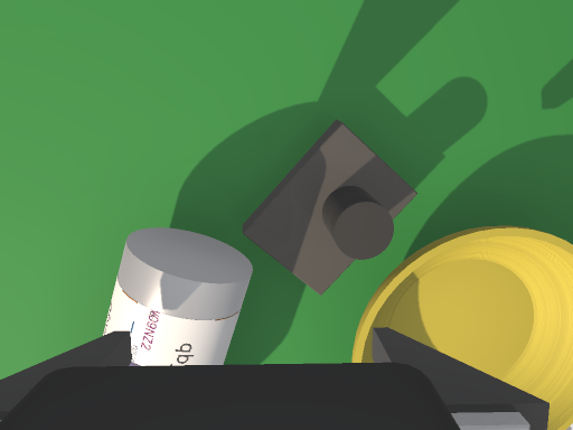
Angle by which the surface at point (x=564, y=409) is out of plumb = 12°
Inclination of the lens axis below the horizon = 73°
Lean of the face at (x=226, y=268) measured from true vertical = 0°
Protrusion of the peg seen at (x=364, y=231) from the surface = 26 millimeters
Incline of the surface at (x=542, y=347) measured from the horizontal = 34°
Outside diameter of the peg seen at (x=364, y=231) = 23 millimeters
